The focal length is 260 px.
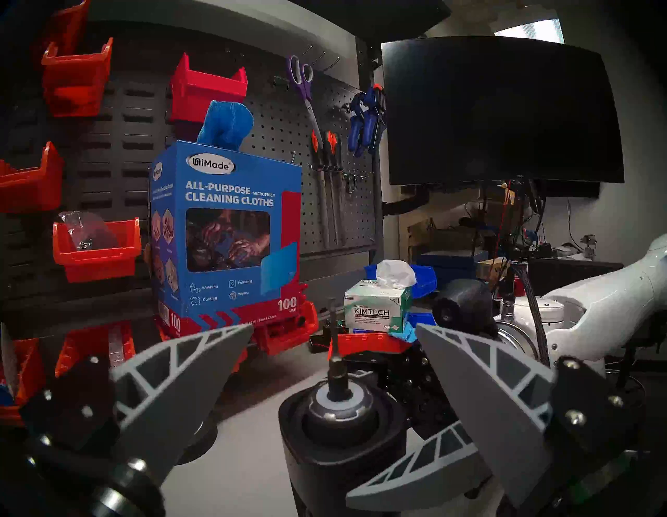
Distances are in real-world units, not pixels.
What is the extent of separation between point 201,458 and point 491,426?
0.381 meters

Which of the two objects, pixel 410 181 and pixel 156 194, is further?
pixel 410 181

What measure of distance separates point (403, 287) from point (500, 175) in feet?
1.142

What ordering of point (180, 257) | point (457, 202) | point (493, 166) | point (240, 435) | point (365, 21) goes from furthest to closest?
point (457, 202) > point (365, 21) > point (493, 166) > point (240, 435) > point (180, 257)

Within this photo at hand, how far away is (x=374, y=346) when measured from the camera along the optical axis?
0.484m

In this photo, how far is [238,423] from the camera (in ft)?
1.187

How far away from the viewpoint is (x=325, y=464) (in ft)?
0.293

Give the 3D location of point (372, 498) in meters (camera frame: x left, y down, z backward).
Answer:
(-0.016, 0.095, -0.086)

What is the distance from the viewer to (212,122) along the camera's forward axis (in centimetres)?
30.5

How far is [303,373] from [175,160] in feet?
1.421

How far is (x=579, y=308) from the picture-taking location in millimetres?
241

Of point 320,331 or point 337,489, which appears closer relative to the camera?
point 337,489

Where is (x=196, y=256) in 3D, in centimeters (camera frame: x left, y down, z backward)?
(15.7, -0.4, -28.3)

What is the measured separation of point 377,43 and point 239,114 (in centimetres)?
76.7

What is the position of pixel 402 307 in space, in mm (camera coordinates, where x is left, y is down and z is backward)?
(-138, 92, -489)

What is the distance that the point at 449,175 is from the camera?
56.9cm

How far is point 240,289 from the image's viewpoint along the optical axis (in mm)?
328

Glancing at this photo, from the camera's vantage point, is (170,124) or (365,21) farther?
(365,21)

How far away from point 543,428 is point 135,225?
0.385m

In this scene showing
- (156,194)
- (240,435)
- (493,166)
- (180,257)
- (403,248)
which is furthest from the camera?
(403,248)

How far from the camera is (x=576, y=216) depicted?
5.358 feet

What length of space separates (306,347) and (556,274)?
32.89 inches

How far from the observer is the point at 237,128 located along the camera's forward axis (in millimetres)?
317
